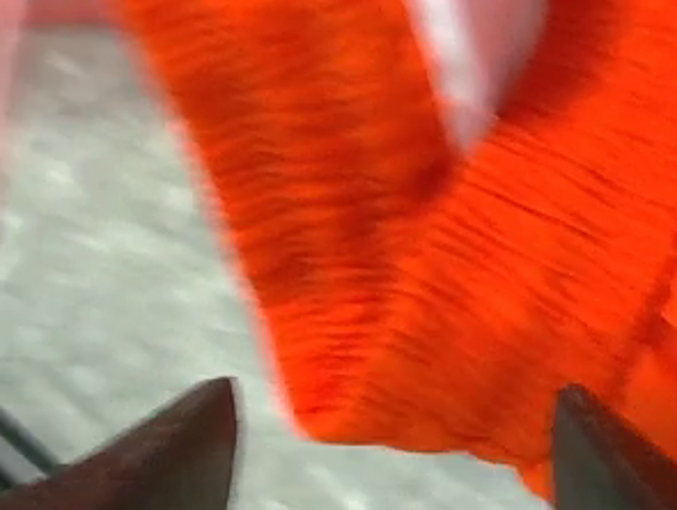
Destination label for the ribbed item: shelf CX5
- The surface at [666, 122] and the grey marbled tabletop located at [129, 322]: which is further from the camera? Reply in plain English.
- Farther: the grey marbled tabletop located at [129, 322]
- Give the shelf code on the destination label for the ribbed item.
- The shelf code is CX5.
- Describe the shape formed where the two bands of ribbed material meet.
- They form a rough V shape.
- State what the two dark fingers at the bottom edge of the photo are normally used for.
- Gripping and holding objects
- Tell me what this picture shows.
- It is a blurry close-up of bright orange, ribbed, fabric-like material above a mottled grey surface, with two dark gripper fingers at the bottom.
